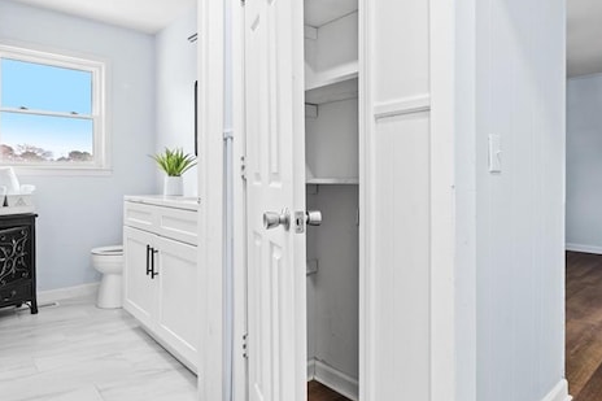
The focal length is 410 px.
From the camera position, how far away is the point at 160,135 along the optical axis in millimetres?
3969

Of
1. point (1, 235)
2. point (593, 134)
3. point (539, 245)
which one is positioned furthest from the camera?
point (593, 134)

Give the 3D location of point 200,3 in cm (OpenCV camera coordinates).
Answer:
(-44, -87, 177)

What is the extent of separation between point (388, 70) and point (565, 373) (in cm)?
185

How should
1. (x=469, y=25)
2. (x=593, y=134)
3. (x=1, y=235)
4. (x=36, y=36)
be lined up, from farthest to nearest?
(x=593, y=134) > (x=36, y=36) > (x=1, y=235) > (x=469, y=25)

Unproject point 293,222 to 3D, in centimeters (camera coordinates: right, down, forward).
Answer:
(-2, 6, 111)

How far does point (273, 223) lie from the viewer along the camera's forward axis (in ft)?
3.81

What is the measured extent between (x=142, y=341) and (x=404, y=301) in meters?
2.03

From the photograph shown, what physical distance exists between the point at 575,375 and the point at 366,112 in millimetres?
1867

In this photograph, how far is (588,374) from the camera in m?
2.14

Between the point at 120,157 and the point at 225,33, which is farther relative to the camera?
the point at 120,157

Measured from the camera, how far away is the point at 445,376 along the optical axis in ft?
3.45

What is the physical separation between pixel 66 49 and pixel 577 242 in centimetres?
674

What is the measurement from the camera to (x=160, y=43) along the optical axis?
391cm

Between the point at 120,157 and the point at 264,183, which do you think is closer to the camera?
the point at 264,183

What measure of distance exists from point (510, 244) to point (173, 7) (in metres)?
3.21

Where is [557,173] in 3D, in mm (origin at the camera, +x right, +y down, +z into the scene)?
(1080, -117, 1736)

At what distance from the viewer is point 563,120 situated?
5.78 ft

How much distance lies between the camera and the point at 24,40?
3321 millimetres

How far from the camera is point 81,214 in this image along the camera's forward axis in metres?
3.63

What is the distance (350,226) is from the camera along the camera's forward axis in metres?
1.94

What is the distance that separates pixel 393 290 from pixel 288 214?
1.27 ft

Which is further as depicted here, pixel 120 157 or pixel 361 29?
pixel 120 157
